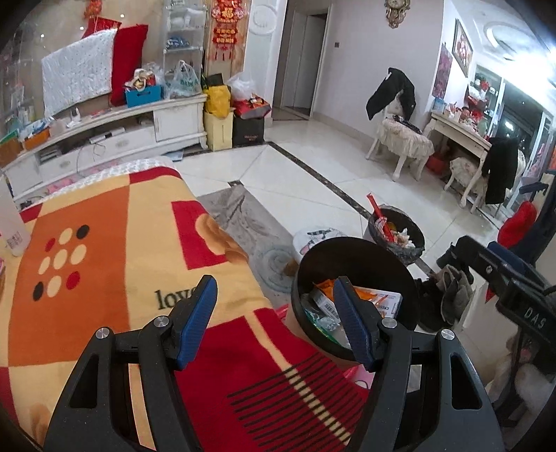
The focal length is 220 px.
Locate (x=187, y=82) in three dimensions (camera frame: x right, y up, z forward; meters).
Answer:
(-0.664, 1.063, 1.239)

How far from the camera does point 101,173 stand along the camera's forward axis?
1.307 ft

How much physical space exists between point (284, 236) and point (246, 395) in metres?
0.88

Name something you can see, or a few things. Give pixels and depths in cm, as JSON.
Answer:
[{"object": "patterned blanket", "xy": [102, 251], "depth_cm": 23.3}]

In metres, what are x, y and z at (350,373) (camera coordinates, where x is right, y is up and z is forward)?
(0.168, -0.339, 0.391)

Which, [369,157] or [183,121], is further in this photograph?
[369,157]

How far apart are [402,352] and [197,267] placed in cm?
23.9

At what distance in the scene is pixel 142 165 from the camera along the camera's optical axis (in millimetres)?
416

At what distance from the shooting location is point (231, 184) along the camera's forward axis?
1322 mm

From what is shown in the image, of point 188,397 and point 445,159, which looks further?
point 445,159

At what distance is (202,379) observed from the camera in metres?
0.15

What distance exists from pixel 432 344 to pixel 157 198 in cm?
40.1

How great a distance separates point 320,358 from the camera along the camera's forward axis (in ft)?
0.62

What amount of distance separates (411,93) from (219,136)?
195.9cm

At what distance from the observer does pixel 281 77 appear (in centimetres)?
320.8

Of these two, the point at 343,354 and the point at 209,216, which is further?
the point at 209,216

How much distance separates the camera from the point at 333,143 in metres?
2.28

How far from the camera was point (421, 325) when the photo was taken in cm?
72.0
